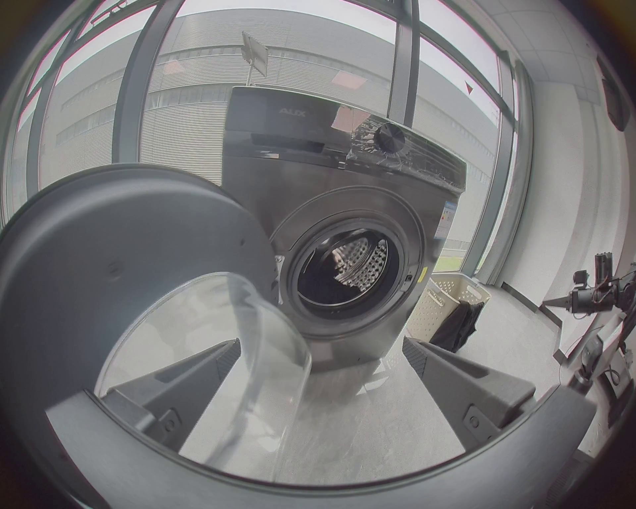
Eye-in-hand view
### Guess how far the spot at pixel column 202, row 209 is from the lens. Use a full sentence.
The spot at pixel column 202, row 209 lies at roughly 11.4cm from the camera.

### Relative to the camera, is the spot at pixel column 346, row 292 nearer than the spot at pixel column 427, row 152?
No.

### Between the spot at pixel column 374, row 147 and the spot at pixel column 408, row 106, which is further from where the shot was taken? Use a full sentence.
Of the spot at pixel column 408, row 106 and the spot at pixel column 374, row 147, the one with the larger depth is the spot at pixel column 408, row 106.

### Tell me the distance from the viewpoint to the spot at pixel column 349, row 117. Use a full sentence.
The z-distance from the camera to the spot at pixel column 349, row 117 is 25.7cm.

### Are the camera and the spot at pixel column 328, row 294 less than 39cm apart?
No.

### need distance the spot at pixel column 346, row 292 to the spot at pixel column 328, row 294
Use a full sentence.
From the spot at pixel column 346, row 292 to the spot at pixel column 328, row 294 it is 6.7cm.

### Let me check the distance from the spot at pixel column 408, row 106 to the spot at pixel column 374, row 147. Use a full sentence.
A string stretched from the spot at pixel column 408, row 106 to the spot at pixel column 374, row 147 would measure 83.4cm.

